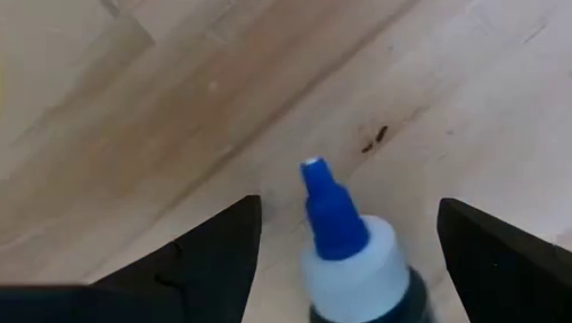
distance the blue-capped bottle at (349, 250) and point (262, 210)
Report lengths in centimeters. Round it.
approx. 3 centimeters
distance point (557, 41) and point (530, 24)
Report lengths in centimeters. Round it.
approx. 1 centimeter
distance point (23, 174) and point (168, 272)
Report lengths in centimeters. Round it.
approx. 6 centimeters
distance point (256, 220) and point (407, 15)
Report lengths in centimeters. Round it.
approx. 7 centimeters
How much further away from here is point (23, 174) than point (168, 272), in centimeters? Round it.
approx. 3 centimeters
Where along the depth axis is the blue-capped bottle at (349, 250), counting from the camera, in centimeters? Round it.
approx. 10 centimeters
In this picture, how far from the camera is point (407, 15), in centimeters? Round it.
approx. 9 centimeters
